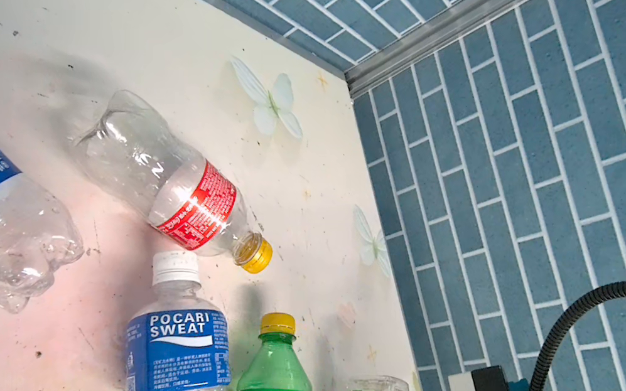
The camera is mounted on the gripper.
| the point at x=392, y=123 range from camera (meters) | 0.74 |
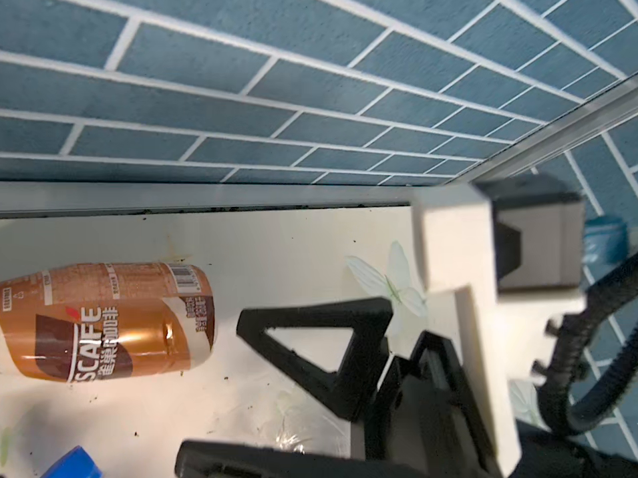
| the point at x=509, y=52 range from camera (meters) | 0.39 |
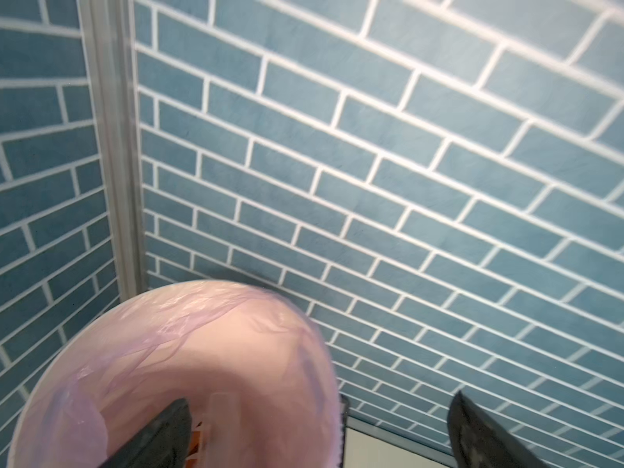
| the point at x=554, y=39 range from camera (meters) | 0.25 |
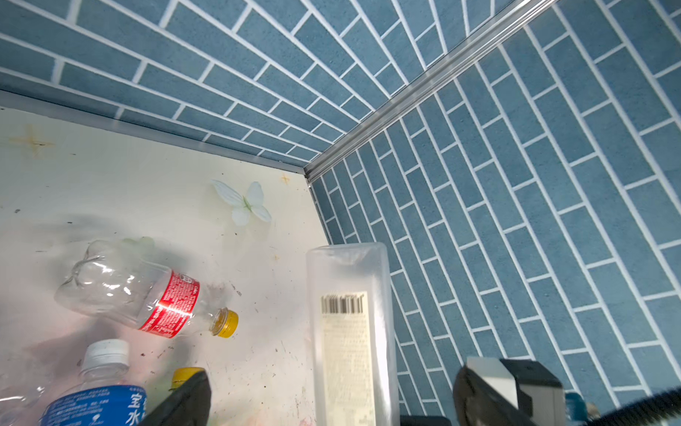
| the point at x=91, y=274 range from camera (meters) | 0.20 |
